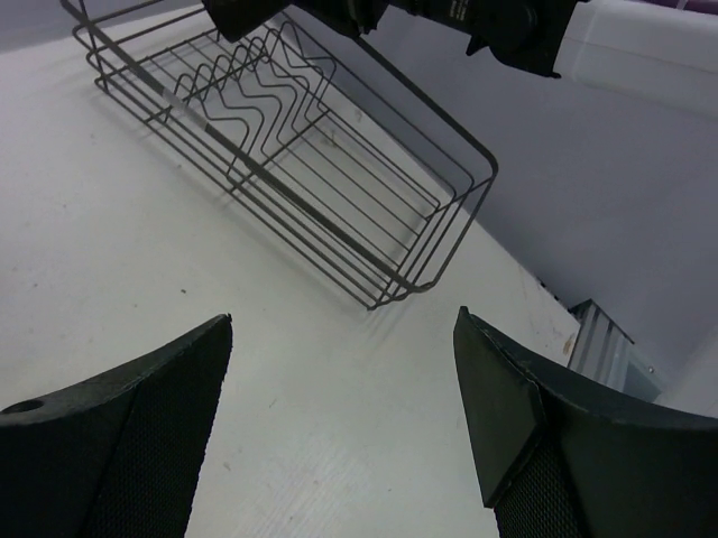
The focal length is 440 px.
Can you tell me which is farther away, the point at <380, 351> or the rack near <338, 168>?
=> The rack near <338, 168> is deeper.
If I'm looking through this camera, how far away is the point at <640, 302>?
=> About 63.0 cm.
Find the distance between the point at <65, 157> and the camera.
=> Its depth is about 40.1 cm.
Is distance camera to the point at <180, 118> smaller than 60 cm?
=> Yes.
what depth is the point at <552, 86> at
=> 52.8 cm.
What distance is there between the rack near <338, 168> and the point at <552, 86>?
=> 28.0 cm
